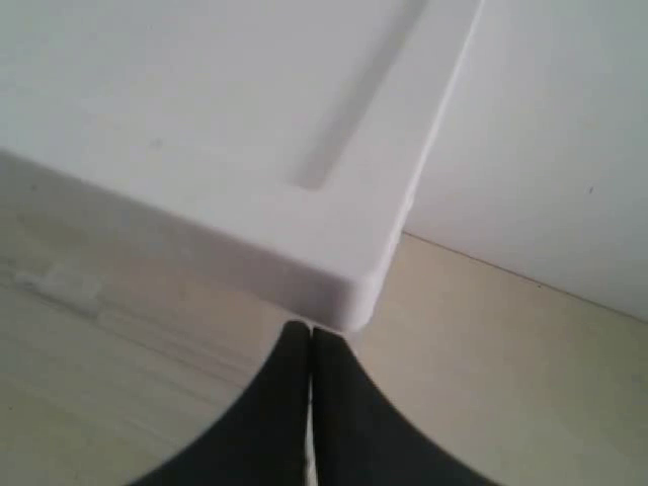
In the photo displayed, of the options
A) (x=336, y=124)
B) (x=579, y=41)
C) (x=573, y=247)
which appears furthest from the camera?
(x=573, y=247)

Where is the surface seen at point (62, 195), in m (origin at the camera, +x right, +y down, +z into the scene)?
(-0.058, -0.006, 0.112)

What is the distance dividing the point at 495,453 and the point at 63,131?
0.31m

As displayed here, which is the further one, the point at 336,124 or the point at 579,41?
the point at 579,41

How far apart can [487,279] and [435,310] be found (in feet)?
0.19

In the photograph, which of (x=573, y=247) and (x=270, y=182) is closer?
(x=270, y=182)

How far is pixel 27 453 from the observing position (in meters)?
0.28

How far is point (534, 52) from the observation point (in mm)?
256

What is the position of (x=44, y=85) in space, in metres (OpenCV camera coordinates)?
(-0.069, -0.034, 0.125)

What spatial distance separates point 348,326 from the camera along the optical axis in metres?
0.11

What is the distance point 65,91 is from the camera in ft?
0.41

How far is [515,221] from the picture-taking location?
13.82 inches

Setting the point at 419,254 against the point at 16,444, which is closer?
the point at 16,444

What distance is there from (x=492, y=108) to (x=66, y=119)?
0.778ft

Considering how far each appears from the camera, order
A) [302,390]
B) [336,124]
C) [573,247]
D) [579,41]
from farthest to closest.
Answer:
[573,247]
[579,41]
[336,124]
[302,390]

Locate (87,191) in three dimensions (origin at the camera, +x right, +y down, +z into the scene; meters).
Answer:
(-0.050, -0.007, 0.107)

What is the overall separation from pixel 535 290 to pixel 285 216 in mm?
351

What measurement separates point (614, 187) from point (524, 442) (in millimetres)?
167

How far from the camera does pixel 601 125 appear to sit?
0.893 ft

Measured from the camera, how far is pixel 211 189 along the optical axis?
0.350ft

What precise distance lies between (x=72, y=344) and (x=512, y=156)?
0.30 meters

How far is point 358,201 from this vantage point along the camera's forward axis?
0.11m

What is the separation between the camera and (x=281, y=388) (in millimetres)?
85
